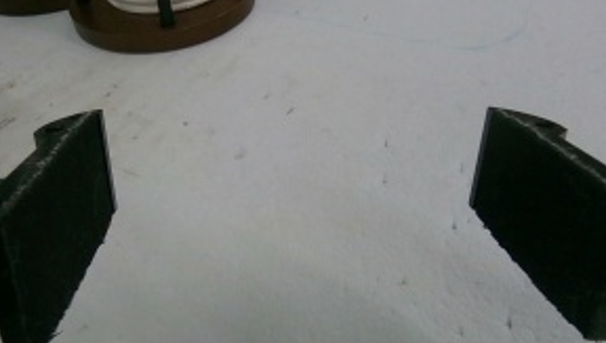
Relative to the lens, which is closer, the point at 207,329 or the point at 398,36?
the point at 207,329

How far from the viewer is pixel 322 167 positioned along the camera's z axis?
17.0 cm

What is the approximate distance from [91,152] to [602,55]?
8.81 inches

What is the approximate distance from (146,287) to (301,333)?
4.9 cm

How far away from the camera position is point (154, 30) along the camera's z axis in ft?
0.730

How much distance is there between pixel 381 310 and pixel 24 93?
189mm

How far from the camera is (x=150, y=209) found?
15.7cm

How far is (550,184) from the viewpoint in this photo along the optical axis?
3.41 inches

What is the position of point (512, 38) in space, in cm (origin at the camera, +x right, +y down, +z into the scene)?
(10.0, -6.4, 22.9)

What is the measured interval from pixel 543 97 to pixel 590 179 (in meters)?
0.135

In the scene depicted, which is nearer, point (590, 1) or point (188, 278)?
point (188, 278)

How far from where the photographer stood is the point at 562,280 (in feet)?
0.279

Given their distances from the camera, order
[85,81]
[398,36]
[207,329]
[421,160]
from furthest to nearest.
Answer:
1. [398,36]
2. [85,81]
3. [421,160]
4. [207,329]

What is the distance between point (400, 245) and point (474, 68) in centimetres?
10.6

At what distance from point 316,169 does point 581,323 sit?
10.1 cm

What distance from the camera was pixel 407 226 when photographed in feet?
0.499

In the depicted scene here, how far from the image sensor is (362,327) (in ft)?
0.421

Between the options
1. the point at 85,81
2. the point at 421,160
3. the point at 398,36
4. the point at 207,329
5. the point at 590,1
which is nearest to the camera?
the point at 207,329

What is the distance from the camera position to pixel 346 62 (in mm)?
218

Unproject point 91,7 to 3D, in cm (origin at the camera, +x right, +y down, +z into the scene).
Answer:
(-11.8, -9.2, 24.2)

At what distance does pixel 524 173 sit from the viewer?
94 millimetres

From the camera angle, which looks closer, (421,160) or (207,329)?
(207,329)

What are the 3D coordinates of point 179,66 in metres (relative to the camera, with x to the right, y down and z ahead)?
(-0.061, -0.052, 0.218)
